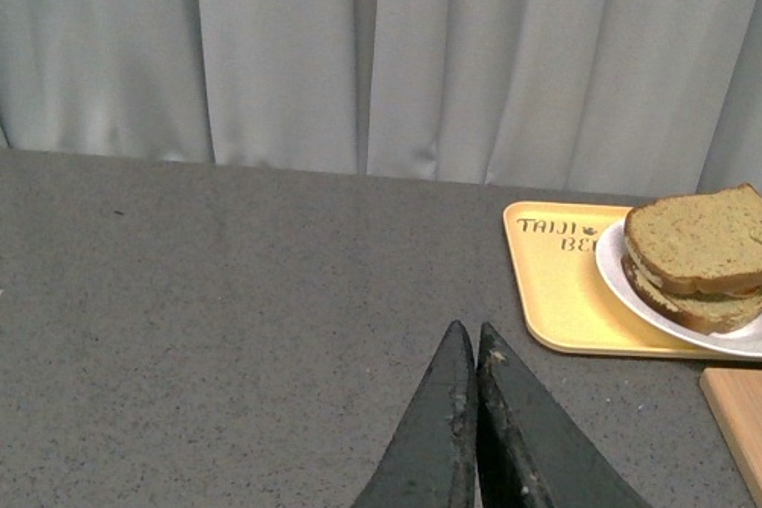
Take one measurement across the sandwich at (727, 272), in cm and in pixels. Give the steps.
Real size ≈ 12.4 cm
Edge pixels: (683, 197), (754, 318)
Apparent size = √((754 − 683)² + (318 − 197)²) = 140 px
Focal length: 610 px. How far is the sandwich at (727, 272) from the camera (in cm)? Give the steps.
Distance from the camera = focal length × real size ÷ apparent size = 610 × 12.4 ÷ 140 = 54.0 cm
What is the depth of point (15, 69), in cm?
69.2
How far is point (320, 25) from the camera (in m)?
0.635
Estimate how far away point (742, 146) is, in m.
0.711
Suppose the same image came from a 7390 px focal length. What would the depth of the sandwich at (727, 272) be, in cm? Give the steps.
Distance from the camera = focal length × real size ÷ apparent size = 7390 × 12.4 ÷ 140 = 654.5 cm
